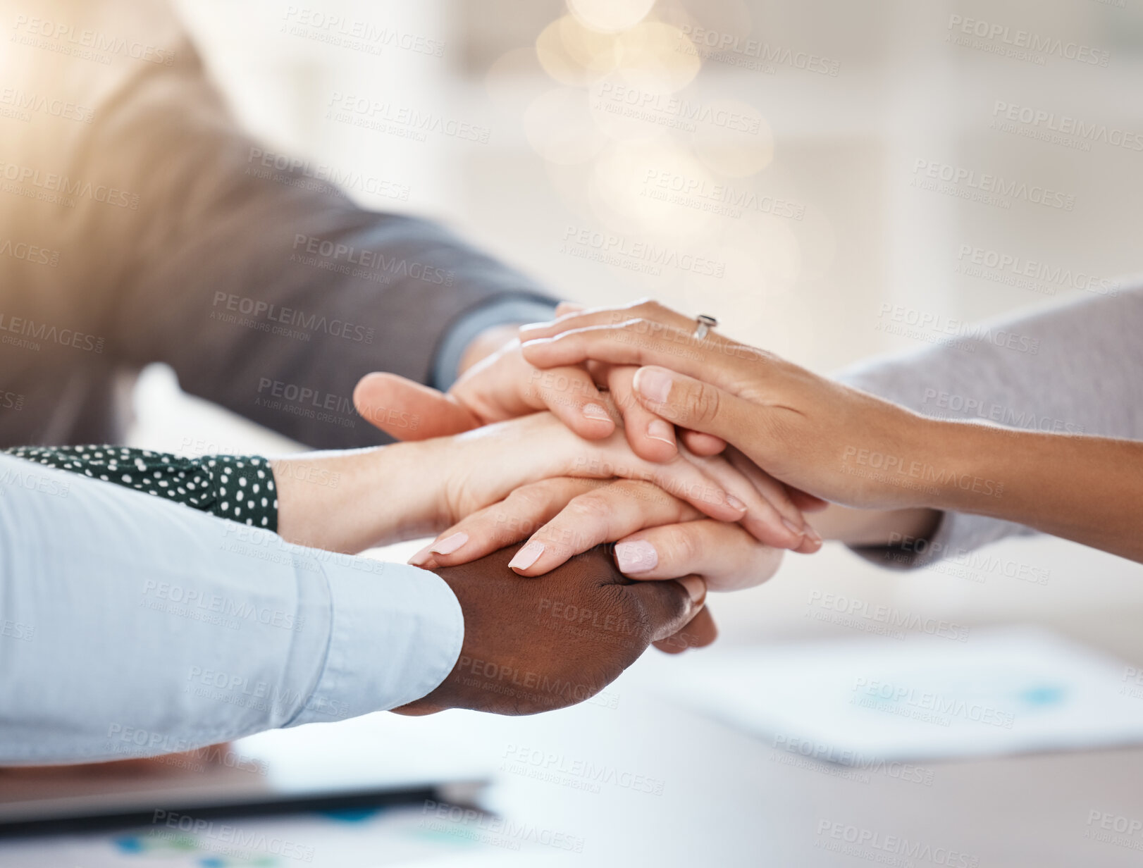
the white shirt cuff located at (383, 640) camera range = 68.4 centimetres
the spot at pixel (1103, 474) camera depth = 85.9 centimetres
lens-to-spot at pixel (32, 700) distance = 61.4 centimetres
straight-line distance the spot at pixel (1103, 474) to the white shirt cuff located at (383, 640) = 41.8 centimetres
